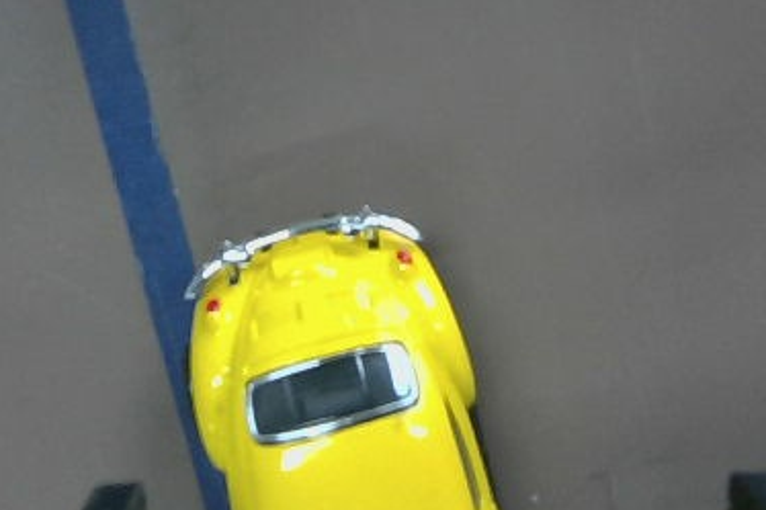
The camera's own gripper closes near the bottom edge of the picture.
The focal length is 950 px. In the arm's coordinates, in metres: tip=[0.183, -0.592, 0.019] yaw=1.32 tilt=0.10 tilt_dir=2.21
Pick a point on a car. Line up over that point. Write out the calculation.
Car: pixel (330, 375)
Spot straight below the gripper: (430, 498)
Offset right in the picture ≈ -0.017 m
Offset up in the picture ≈ 0.025 m
Picture right, in the arm's axes = (cos(yaw), sin(yaw)) = (cos(1.32), sin(1.32)) = (0.248, 0.969)
Picture up, in the arm's axes = (-sin(yaw), cos(yaw)) = (-0.969, 0.248)
Move = offset right × picture right + offset up × picture up = -0.017 × (0.248, 0.969) + 0.025 × (-0.969, 0.248) = (-0.028, -0.010) m
New position = tip + move = (0.183, -0.592) + (-0.028, -0.010) = (0.155, -0.602) m
Length of the move = √((-0.028)² + (-0.010)²) = 0.030 m
Lined up to begin with (within 0.02 m)? 0.030 ≥ 0.02, so no
